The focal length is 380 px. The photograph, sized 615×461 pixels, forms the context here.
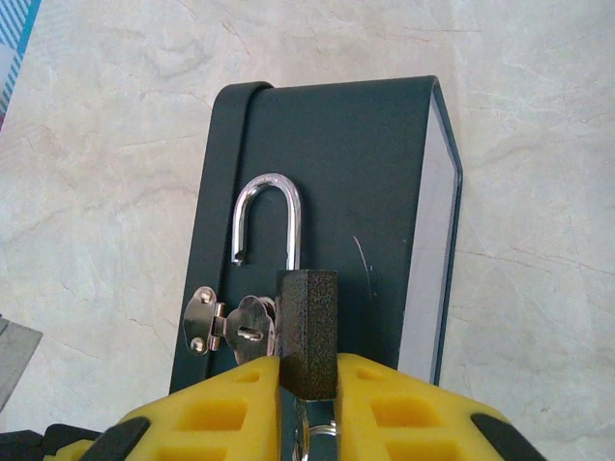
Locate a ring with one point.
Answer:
(317, 436)

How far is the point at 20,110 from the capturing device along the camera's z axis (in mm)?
463

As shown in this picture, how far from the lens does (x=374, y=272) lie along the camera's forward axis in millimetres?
105

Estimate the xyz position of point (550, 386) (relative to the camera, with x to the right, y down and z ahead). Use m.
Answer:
(0.119, 0.076, 0.186)

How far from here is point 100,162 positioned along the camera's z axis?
0.374 meters

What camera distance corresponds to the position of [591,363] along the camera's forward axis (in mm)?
180

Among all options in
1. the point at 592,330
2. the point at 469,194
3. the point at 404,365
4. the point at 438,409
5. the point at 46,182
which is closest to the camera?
the point at 438,409

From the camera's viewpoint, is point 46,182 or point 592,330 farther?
point 46,182

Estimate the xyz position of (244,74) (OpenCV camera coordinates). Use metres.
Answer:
(-0.050, -0.123, 0.300)

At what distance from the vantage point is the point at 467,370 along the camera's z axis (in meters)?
0.203

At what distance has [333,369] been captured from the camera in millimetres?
84

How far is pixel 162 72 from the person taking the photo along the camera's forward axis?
0.346m

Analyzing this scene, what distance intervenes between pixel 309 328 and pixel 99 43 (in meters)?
0.446

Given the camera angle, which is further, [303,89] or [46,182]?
[46,182]

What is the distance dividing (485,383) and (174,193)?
264 millimetres

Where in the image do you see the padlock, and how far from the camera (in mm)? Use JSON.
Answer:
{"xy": [307, 323], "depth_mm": 85}

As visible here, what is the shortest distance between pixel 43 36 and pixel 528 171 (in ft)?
1.801

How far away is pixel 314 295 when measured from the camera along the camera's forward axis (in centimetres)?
8.7

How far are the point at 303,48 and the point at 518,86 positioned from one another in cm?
14.7
